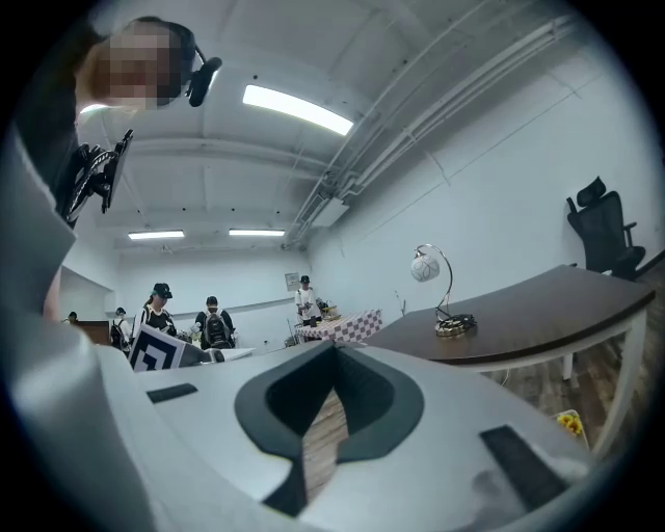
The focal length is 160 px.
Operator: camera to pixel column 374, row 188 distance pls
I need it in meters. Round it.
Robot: 2.65 meters.
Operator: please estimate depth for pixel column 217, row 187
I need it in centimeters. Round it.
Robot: 219 centimeters.
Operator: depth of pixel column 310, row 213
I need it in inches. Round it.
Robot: 117 inches.
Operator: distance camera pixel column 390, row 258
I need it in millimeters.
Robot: 2542 millimeters.
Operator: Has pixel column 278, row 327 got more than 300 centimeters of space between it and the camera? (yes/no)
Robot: Yes.
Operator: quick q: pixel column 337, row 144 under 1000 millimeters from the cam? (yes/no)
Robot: No.
